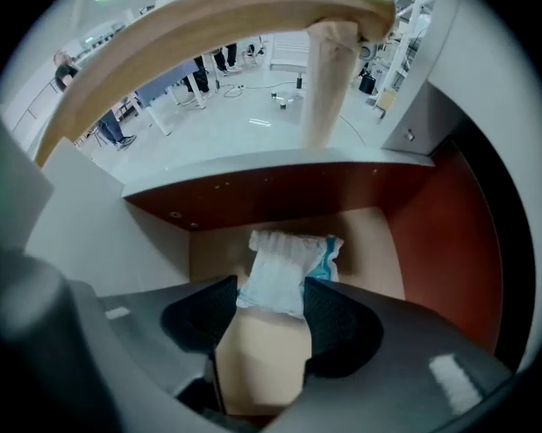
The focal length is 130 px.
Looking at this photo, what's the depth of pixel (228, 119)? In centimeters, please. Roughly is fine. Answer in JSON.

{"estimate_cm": 91}

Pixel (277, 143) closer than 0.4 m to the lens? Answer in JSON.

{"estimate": false}

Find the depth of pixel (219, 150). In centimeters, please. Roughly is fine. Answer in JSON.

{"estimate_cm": 79}

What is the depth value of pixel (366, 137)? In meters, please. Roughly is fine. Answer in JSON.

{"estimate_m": 0.83}

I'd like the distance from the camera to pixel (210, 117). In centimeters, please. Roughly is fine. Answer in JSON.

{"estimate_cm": 94}

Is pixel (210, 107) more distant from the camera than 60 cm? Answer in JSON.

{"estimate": true}

